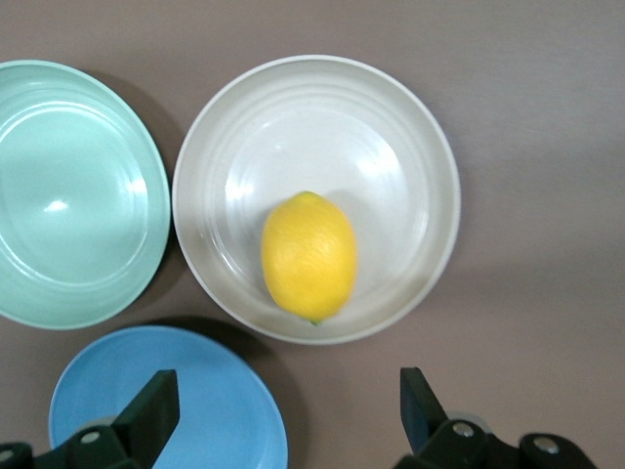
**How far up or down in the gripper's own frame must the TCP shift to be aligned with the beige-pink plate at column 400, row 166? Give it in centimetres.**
9.6 cm up.

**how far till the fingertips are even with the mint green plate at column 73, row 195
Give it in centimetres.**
~13.9 cm.

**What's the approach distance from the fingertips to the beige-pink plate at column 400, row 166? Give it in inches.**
~4.2 in.

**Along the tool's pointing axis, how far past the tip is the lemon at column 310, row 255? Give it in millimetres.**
~58 mm.

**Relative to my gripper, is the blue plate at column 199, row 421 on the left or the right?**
Left.

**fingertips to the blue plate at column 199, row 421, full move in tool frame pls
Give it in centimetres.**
7.8 cm to the left, then 10.0 cm down, then 12.0 cm forward.

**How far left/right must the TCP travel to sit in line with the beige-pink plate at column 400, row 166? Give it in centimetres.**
7.1 cm to the right.

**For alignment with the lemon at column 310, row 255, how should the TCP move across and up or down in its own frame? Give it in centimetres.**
0.9 cm to the right, then 4.2 cm up.

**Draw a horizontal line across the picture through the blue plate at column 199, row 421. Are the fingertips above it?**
Yep.

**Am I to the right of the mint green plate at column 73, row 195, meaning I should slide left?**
Yep.

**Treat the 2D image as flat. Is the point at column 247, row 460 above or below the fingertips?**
Below.

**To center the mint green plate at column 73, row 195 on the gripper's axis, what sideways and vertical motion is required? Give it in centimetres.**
17.6 cm to the left, then 7.6 cm up.

